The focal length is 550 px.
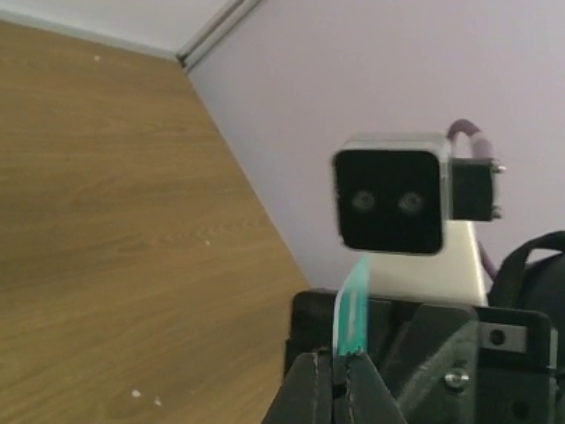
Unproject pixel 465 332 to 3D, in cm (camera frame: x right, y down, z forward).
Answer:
(6.0, 3.9, 17.6)

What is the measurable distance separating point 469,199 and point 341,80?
24.75 inches

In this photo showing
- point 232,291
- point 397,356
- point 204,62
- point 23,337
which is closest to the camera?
point 397,356

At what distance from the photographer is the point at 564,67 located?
2.113 ft

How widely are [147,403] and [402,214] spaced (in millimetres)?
365

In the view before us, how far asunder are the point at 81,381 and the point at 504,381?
14.22 inches

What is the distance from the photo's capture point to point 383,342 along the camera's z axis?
17.8cm

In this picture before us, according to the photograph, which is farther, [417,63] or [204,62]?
[204,62]

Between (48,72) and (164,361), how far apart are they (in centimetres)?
34.8

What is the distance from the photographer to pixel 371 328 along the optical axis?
0.184 metres

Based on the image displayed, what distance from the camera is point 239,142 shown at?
35.06 inches

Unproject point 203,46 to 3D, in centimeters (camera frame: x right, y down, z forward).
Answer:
(-12.8, -27.0, 90.0)

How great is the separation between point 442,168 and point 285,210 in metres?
0.668

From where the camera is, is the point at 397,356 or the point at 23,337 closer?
the point at 397,356

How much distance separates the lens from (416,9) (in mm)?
732

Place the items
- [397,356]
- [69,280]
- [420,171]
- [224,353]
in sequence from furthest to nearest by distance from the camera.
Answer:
1. [224,353]
2. [69,280]
3. [420,171]
4. [397,356]

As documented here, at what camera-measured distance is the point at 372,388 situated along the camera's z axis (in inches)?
3.03

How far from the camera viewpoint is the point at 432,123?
73.3cm

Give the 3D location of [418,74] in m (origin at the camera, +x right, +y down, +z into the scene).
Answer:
(0.188, -0.189, 0.737)

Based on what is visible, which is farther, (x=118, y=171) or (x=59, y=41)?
(x=59, y=41)

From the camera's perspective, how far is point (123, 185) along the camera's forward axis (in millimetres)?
620

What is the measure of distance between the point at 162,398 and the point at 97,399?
2.56 inches

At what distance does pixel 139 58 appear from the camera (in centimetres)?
78.7
